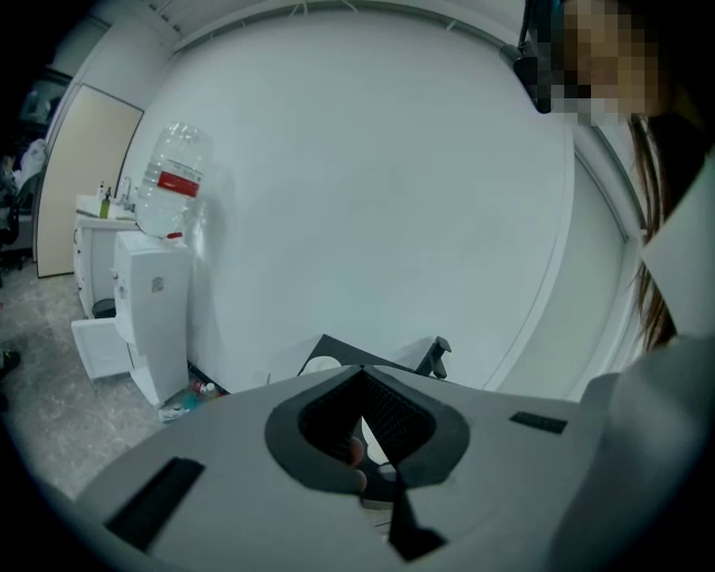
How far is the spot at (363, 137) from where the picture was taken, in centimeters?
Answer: ~49.1 cm
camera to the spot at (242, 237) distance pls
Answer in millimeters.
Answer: ~585 mm
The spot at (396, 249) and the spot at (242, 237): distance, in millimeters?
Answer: ~593 mm
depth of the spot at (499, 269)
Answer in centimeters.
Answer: ~53.1 cm
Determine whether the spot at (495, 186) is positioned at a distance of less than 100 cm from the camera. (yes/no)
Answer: yes
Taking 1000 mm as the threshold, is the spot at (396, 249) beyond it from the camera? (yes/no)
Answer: no
